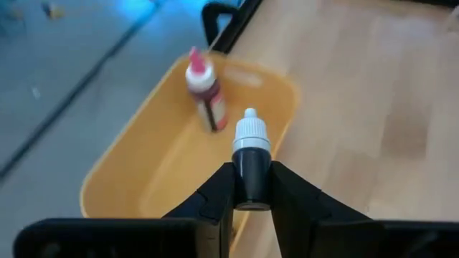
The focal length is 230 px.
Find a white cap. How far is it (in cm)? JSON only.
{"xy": [251, 137], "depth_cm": 10.4}
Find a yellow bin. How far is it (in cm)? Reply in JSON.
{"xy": [165, 155], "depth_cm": 28.2}
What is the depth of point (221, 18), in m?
0.396
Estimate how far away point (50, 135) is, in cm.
139.6
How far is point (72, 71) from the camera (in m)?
1.649
